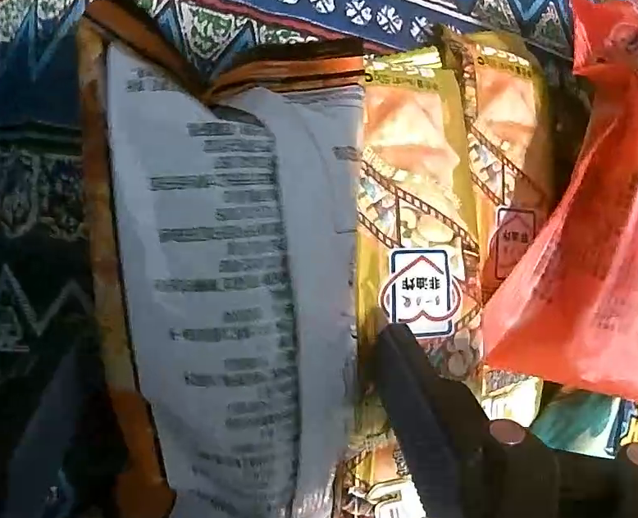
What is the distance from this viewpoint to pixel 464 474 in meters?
0.07

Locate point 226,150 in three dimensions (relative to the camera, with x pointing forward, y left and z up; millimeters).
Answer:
(89, 17, 20)

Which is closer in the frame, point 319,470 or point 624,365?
point 319,470

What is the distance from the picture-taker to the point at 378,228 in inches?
5.21

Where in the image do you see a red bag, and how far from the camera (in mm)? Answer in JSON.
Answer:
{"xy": [634, 205], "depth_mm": 126}

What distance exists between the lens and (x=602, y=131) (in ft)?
0.45

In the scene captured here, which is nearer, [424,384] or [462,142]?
[424,384]

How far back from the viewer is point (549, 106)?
0.543 feet

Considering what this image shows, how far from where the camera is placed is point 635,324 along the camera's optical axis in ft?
0.43

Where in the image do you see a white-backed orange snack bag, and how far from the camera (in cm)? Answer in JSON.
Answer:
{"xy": [232, 287], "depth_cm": 9.0}

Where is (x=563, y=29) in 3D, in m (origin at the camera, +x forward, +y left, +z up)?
(0.203, -0.122, 0.103)

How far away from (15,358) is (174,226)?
0.231ft

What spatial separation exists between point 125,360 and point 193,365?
0.01 m

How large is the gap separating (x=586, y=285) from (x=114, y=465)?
14.5cm

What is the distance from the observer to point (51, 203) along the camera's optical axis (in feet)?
0.39

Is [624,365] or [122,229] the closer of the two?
[122,229]

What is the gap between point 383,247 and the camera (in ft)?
0.43

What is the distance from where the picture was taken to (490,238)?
0.506 feet

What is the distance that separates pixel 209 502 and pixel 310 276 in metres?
0.05
